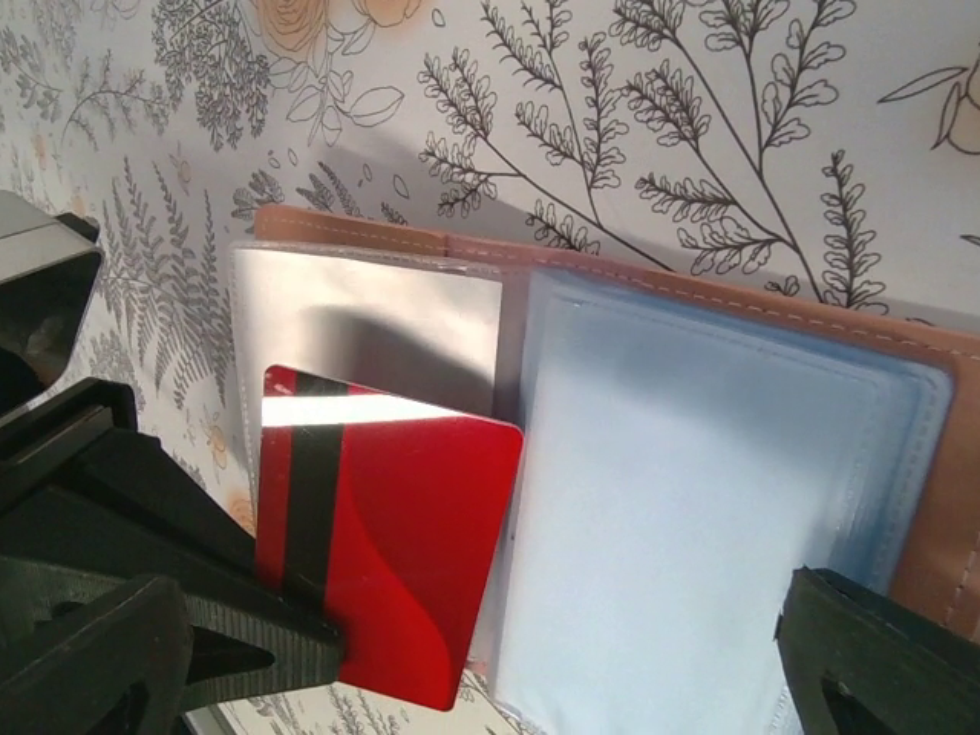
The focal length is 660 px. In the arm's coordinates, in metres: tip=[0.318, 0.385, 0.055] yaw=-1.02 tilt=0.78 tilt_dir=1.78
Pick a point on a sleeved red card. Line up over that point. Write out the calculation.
Sleeved red card: at (386, 470)
Spot straight below the gripper: (613, 536)
Gap right in the picture ≈ -0.046 m
Gap up in the picture ≈ 0.006 m
Picture right, in the arm's axes = (cos(yaw), sin(yaw)) = (cos(-1.02), sin(-1.02)) = (0.523, -0.852)
Picture up, in the arm's axes = (-sin(yaw), cos(yaw)) = (0.852, 0.523)
Move = gap right × picture right + gap up × picture up = -0.046 × (0.523, -0.852) + 0.006 × (0.852, 0.523) = (-0.019, 0.042) m
New position = tip + move = (0.318, 0.385) + (-0.019, 0.042) = (0.299, 0.427) m
Distance to move = √((-0.019)² + 0.042²) = 0.046 m
Lined up before moving (within 0.02 m)? 0.046 ≥ 0.02, so no
